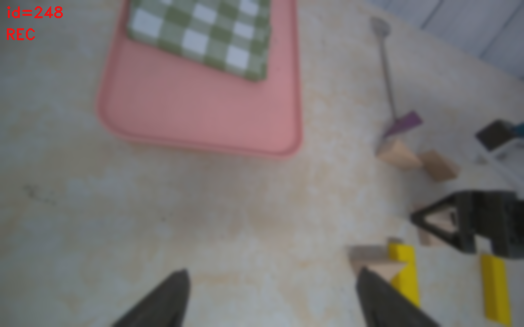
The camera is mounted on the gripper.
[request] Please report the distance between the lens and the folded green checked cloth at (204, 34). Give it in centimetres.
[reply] 21.7 centimeters
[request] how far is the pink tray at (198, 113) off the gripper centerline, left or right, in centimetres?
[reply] 7.6 centimeters to the left
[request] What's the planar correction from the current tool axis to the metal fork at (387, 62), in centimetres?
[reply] 23.4 centimeters to the right, 10.0 centimeters up
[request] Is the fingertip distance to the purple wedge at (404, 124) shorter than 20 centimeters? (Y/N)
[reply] N
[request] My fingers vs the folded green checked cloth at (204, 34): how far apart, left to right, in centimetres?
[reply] 7.2 centimeters to the left
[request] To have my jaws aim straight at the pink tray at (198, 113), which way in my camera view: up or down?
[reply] up
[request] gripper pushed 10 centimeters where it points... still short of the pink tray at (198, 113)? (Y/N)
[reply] Y
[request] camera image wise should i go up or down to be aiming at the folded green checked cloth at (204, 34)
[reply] up
